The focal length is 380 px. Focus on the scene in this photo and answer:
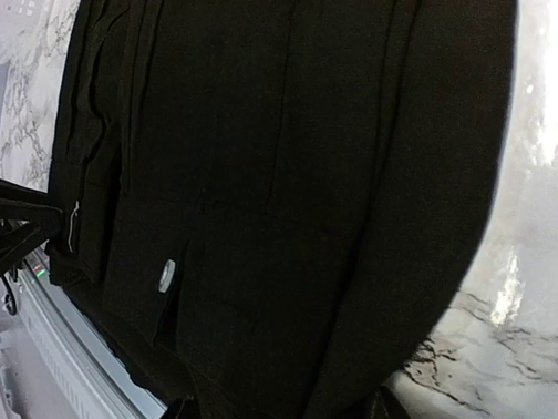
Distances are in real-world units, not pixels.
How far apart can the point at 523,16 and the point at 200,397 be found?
6.18 inches

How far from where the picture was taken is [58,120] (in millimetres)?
232

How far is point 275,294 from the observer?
10.6 cm

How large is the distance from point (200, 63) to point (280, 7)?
3.9cm

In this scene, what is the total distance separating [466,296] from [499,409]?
3.0cm

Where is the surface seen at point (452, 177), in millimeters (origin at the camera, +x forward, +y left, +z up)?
(81, -40, 7)

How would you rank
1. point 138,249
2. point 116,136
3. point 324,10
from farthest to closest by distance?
1. point 116,136
2. point 138,249
3. point 324,10

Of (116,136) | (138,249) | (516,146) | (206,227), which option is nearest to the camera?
(516,146)

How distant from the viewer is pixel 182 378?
144 mm

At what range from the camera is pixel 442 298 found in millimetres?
84

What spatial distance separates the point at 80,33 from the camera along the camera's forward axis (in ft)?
0.721

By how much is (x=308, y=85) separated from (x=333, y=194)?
3.1cm

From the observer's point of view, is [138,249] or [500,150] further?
[138,249]

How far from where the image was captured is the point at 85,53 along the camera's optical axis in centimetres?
20.8

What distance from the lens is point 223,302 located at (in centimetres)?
11.5

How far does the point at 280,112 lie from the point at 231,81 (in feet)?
0.084

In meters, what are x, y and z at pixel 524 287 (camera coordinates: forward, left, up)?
(0.072, -0.055, -0.017)

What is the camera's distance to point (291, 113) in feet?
0.347

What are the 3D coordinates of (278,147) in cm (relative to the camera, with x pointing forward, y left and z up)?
(10.8, 0.0, 1.8)

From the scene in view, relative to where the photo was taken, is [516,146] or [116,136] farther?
[116,136]

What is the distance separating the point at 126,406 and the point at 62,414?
0.580ft

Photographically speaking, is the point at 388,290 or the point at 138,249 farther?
the point at 138,249

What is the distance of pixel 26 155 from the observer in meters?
0.347
